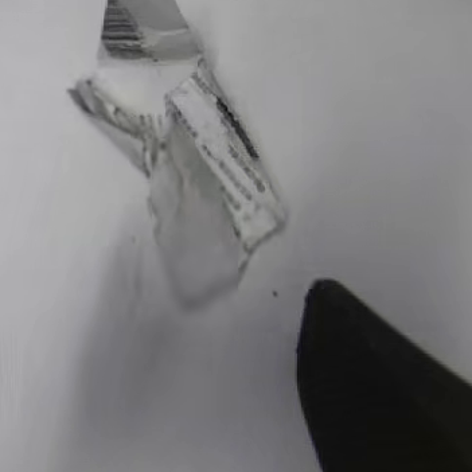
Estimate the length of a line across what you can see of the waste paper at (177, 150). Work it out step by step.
Real size ≈ 8.0 cm
Endpoints: (105, 8), (243, 278)
Size in the image = √((243 - 105)² + (278 - 8)²) = 303 px
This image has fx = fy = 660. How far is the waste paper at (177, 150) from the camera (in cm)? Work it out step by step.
Distance = focal length · real size / size in the image = 660 · 8.0 / 303 = 17.4 cm
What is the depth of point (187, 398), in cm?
17.5
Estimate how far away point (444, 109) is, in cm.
17.9
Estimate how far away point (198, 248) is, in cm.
17.5
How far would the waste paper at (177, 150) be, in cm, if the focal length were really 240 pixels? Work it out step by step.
Distance = focal length · real size / size in the image = 240 · 8.0 / 303 = 6.3 cm
